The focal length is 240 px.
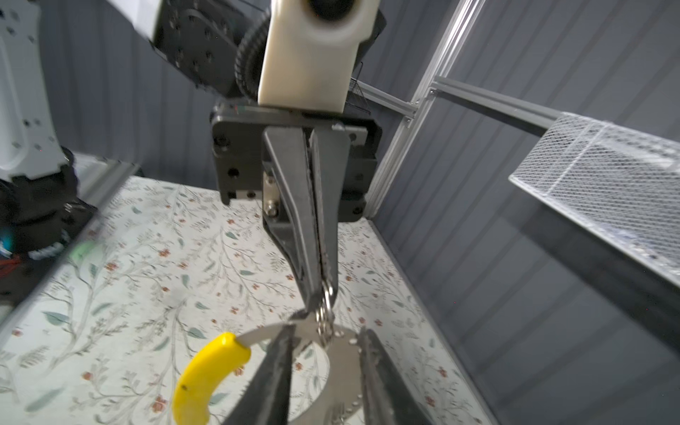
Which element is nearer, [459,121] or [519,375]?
[519,375]

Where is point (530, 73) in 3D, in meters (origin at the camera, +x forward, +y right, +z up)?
(0.494, 0.422, 0.260)

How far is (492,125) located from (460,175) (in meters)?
0.124

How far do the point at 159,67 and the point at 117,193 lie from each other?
0.290 metres

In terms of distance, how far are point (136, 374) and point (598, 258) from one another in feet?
2.232

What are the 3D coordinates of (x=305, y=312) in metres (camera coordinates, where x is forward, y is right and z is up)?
(0.094, -0.009, -0.039)

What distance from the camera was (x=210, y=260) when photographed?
0.486m

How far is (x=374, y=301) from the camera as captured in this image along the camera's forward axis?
563mm

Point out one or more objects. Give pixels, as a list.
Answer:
- small steel split ring (324, 318)
- keyring (345, 375)

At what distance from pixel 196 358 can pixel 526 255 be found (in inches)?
22.23

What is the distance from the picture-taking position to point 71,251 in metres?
0.399

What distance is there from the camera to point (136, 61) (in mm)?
541

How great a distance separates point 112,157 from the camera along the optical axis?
62.9 cm

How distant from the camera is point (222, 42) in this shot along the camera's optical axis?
178 mm

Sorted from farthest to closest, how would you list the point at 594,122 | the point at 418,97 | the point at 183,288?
1. the point at 418,97
2. the point at 183,288
3. the point at 594,122

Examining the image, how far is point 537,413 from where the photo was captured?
407 millimetres

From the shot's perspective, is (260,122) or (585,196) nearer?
(260,122)

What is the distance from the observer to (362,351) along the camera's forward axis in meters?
0.086
